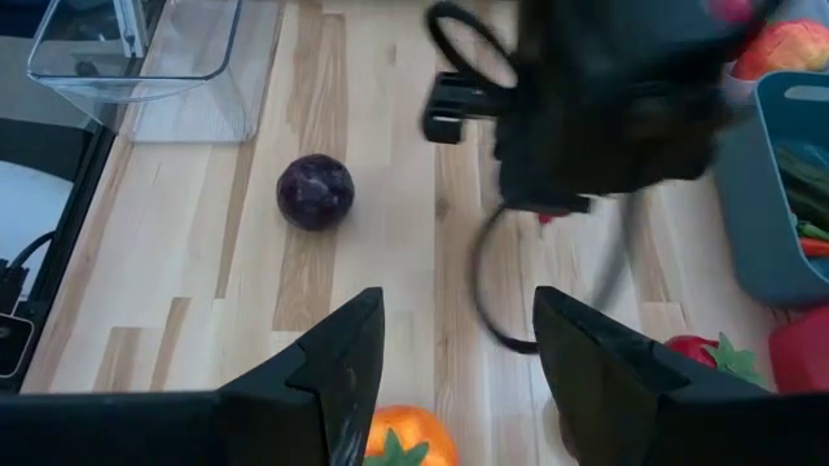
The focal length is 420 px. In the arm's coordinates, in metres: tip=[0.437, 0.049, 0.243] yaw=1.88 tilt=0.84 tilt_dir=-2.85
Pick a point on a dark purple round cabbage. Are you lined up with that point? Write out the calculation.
Dark purple round cabbage: at (315, 187)
Going straight down, the gripper lands at: (427, 406)
Gap right in the picture ≈ -0.090 m
Gap up in the picture ≈ 0.158 m
Picture right, in the arm's axes = (cos(yaw), sin(yaw)) = (cos(1.88), sin(1.88)) = (-0.304, 0.953)
Picture up, in the arm's axes = (-sin(yaw), cos(yaw)) = (-0.953, -0.304)
Move = gap right · picture right + gap up · picture up = -0.090 · (-0.304, 0.953) + 0.158 · (-0.953, -0.304) = (-0.123, -0.134) m
Target = tip + move = (0.437, 0.049) + (-0.123, -0.134) = (0.314, -0.085) m
Distance to move = √((-0.123)² + (-0.134)²) = 0.182 m
Lined up (within 0.02 m)? 0.182 ≥ 0.02, so no
